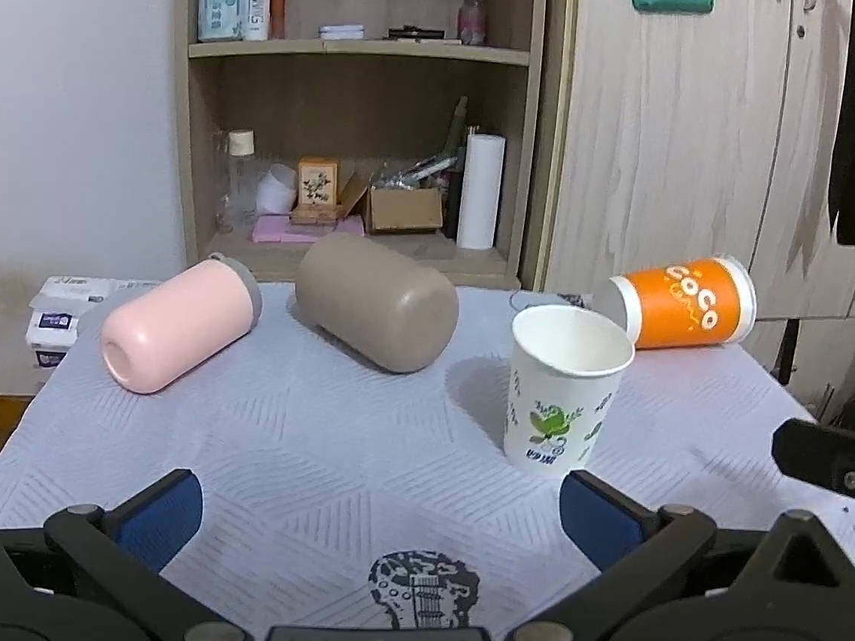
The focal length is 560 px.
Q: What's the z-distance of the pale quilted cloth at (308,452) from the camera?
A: Around 30.2 cm
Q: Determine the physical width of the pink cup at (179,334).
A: Around 5.9 cm
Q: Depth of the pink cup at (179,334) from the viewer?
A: Around 33.4 cm
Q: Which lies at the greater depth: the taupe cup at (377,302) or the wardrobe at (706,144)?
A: The wardrobe
